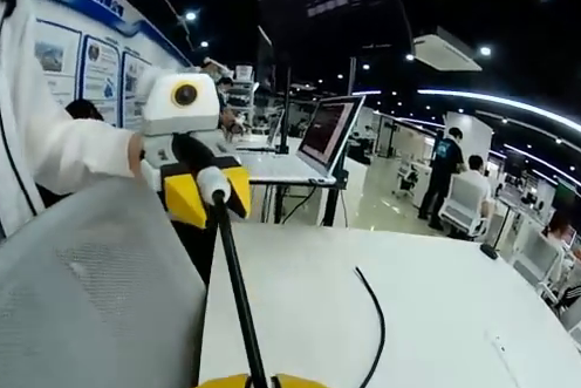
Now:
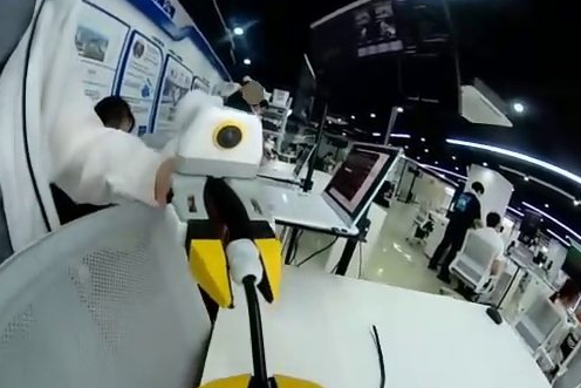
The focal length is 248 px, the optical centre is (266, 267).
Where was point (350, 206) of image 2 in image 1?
[324, 158]
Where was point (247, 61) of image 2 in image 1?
[205, 44]
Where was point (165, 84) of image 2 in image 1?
[126, 81]
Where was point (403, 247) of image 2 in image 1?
[391, 201]
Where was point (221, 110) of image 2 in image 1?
[175, 75]
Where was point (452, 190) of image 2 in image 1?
[432, 140]
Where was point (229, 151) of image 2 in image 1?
[188, 107]
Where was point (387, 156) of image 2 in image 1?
[351, 104]
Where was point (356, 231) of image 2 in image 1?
[334, 180]
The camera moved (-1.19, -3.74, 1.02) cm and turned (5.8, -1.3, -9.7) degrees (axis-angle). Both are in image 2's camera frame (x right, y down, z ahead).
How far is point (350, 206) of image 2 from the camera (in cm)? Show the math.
Same point in image 1: (324, 158)
Lens distortion: too large to triangulate
Depth ≈ 61.2 cm
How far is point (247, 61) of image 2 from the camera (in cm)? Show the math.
Same point in image 1: (205, 44)
Lens distortion: too large to triangulate
Depth ≈ 338.2 cm
